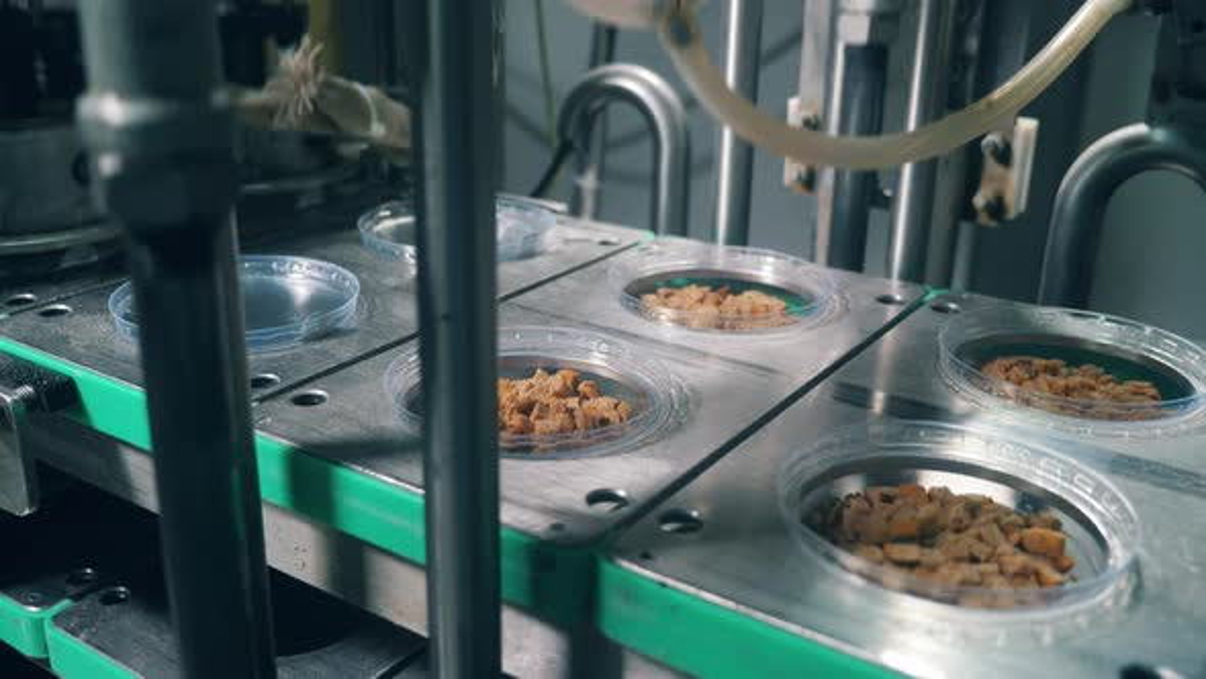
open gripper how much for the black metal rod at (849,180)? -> 2.7 cm.
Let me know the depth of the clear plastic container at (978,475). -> 57.8 cm.
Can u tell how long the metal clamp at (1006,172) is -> 5.2 cm.
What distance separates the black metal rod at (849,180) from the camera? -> 77.8 cm.
